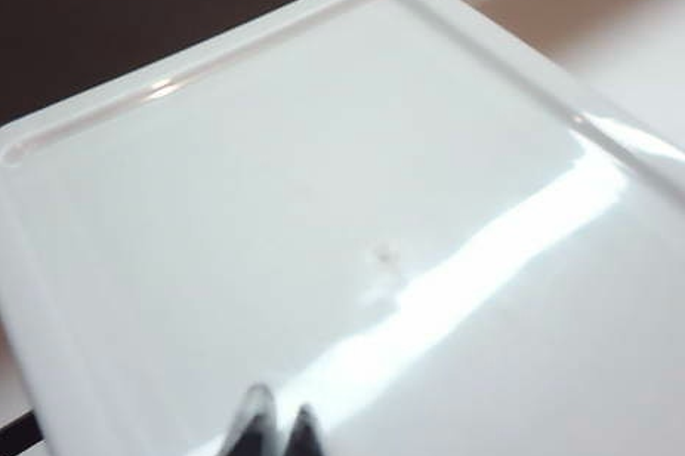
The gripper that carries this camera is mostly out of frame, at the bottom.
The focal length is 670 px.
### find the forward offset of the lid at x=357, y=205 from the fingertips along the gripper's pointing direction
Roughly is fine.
5 centimeters

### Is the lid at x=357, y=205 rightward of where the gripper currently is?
Yes

